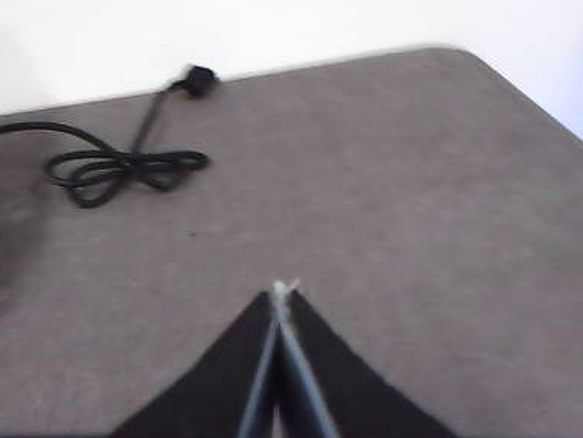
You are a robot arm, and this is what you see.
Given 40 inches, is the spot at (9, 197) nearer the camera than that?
yep
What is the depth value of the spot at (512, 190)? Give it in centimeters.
58.9 centimeters
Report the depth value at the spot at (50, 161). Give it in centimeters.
60.2 centimeters
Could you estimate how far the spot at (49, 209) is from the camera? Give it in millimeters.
599 millimeters
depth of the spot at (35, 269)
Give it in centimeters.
53.3 centimeters
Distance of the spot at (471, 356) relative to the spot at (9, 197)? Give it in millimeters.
422 millimeters
